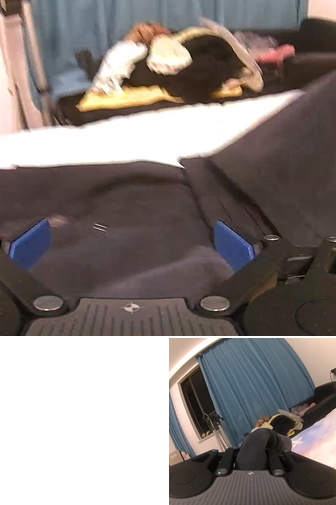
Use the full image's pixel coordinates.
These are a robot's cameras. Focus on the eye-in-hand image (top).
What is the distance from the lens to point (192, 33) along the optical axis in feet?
3.588

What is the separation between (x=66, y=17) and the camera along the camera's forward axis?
1.171 metres

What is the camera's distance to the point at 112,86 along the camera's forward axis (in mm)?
1047

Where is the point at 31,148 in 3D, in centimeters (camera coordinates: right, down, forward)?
(-22.6, -3.1, 43.3)

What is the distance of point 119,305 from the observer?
6.1cm

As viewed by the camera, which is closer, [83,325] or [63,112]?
[83,325]

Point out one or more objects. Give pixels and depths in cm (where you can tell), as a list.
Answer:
- white bed (97, 138): 46.1 cm
- dark navy garment (120, 203)
- tripod stand (2, 31): 88.0 cm

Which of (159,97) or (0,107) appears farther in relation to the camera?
(0,107)

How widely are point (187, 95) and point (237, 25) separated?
2.595 ft

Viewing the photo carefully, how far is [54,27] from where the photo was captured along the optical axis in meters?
1.175

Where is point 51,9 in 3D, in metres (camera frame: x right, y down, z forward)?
(-0.541, -0.760, 1.120)

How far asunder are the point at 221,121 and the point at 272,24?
4.670 ft

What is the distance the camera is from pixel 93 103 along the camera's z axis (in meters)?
0.997

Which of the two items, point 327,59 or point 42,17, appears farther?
point 42,17

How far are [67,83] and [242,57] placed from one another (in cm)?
79.5

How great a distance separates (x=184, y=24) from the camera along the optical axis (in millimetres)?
1391

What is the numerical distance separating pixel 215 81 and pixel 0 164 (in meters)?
0.841

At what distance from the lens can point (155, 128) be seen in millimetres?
490
